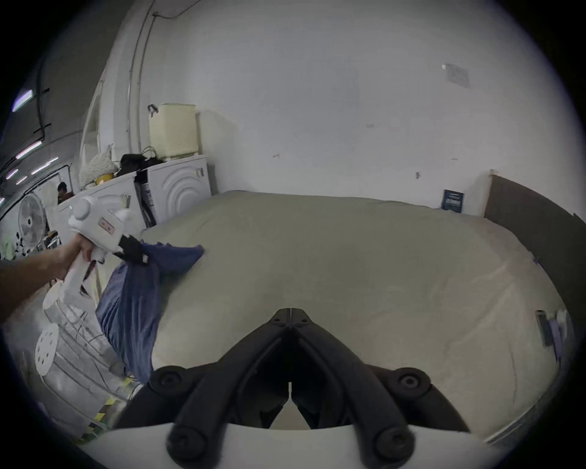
The distance between the camera and the spot at pixel (168, 325) comes out to 27 cm.
Of the spot at pixel (348, 242) and the spot at pixel (231, 318), nearest the camera position is the spot at pixel (231, 318).
Relative to the camera, the spot at pixel (174, 322) sits at a depth of 28 cm.
